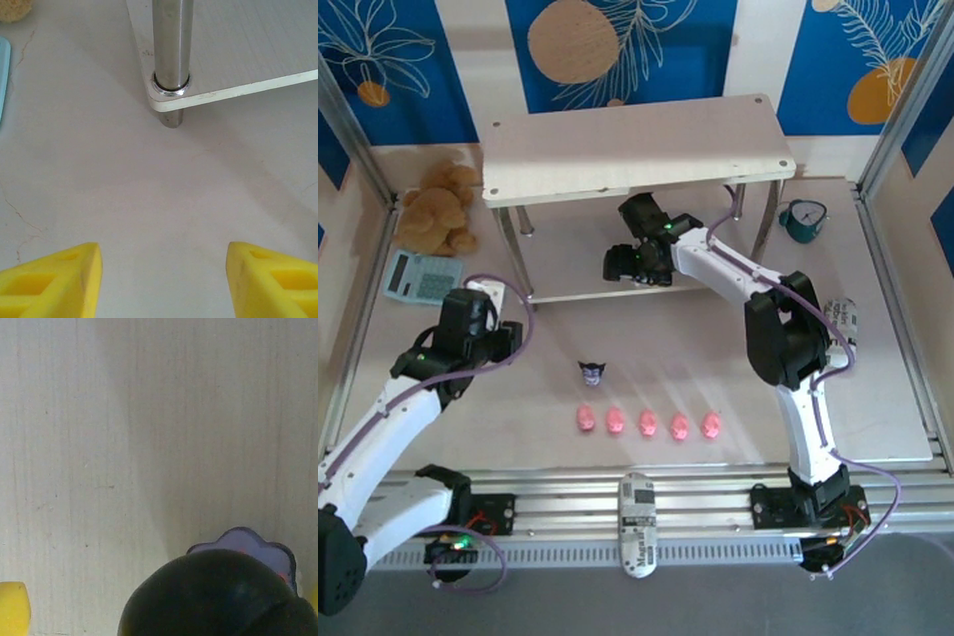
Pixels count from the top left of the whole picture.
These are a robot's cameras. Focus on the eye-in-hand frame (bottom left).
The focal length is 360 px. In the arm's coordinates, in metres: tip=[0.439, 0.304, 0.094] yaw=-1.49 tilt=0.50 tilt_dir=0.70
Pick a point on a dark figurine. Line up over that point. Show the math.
Dark figurine: pixel (216, 619)
Spot straight below the gripper: (169, 600)
Gap right in the picture: about 0.017 m
Gap up in the picture: about 0.011 m, after correcting for the viewing angle (in raw pixels, the point is below the landing spot)
Picture right, in the arm's axes = (cos(yaw), sin(yaw)) = (cos(-1.49), sin(-1.49)) = (0.081, -0.997)
Picture up, in the arm's axes = (-sin(yaw), cos(yaw)) = (0.997, 0.081)
Move = gap right * picture right + gap up * picture up = 0.017 * (0.081, -0.997) + 0.011 * (0.997, 0.081) = (0.012, -0.016) m
Target = tip + move = (0.439, 0.304) + (0.012, -0.016) = (0.451, 0.288) m
Distance to move = sqrt(0.012^2 + (-0.016)^2) = 0.02000 m
Lined up before moving (within 0.02 m)? 0.02000 >= 0.02, so no
